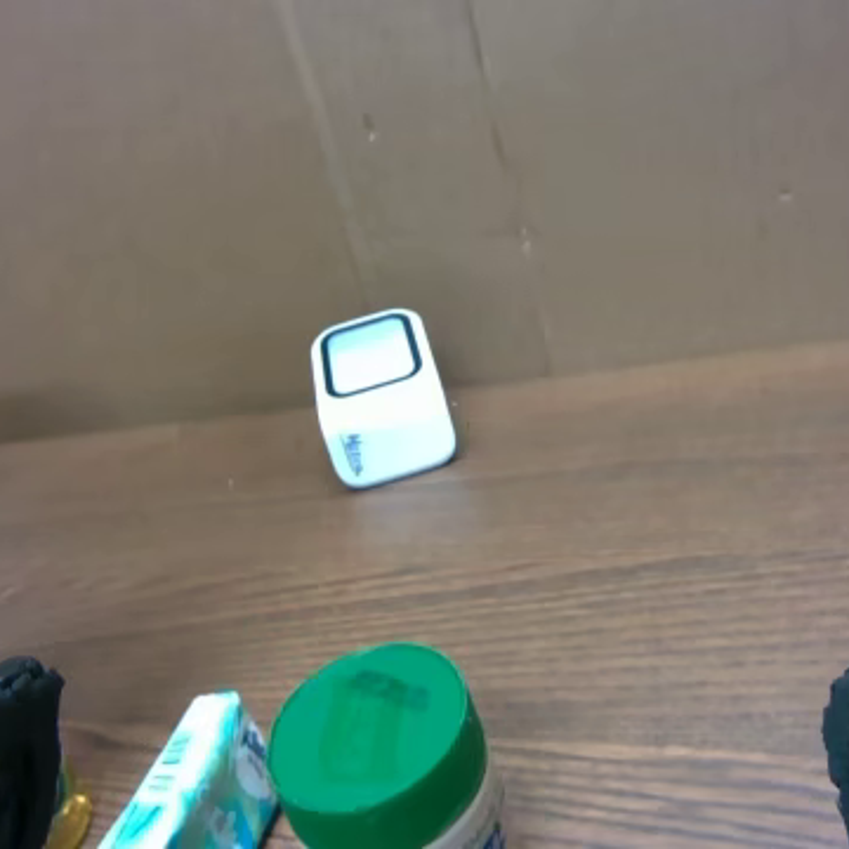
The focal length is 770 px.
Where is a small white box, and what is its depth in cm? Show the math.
Pixel: (383, 402)
Opposite edges: (320, 416), (439, 380)
Span in pixels = sqrt((439 - 320)^2 + (416 - 380)^2) = 124 px
True span: about 8.8 cm
Distance from the camera = focal length * true span / span in pixels = 770 * 8.8 / 124 = 54.6 cm
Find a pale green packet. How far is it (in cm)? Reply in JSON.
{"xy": [203, 798], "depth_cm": 27.5}
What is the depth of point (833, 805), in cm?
26.0
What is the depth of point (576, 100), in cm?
54.7
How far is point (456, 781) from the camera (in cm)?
21.8
